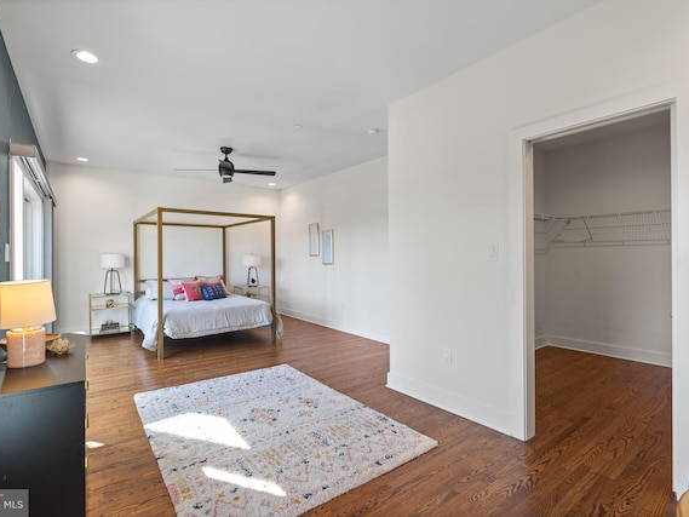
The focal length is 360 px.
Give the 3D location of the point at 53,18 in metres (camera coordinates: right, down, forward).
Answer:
(-1.74, -1.43, 2.10)

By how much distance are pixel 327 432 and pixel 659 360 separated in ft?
12.7

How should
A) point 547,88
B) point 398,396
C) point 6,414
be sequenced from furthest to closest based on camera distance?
point 398,396 > point 547,88 > point 6,414

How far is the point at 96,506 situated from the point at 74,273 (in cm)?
468

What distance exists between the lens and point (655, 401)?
10.2ft

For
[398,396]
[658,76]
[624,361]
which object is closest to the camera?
[658,76]

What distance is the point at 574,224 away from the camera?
4.87m

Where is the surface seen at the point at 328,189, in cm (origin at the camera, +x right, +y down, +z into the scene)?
(-28, -119, 628)

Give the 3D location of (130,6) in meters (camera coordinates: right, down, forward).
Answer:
(-1.22, -1.43, 2.02)

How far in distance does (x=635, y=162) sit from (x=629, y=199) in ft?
1.36

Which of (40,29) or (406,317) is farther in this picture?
(406,317)

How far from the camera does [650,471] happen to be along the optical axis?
6.97ft

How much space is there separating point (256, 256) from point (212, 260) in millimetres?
798

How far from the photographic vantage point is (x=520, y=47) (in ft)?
8.19

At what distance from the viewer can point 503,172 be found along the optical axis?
260cm

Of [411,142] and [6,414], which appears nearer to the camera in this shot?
[6,414]

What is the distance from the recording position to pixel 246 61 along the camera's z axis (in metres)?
2.63

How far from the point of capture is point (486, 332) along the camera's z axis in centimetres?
271

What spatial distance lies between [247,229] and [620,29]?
617cm

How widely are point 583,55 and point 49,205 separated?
5727 mm

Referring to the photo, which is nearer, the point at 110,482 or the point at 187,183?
the point at 110,482

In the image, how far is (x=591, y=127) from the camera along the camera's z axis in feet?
7.34

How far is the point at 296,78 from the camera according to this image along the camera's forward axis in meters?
2.90
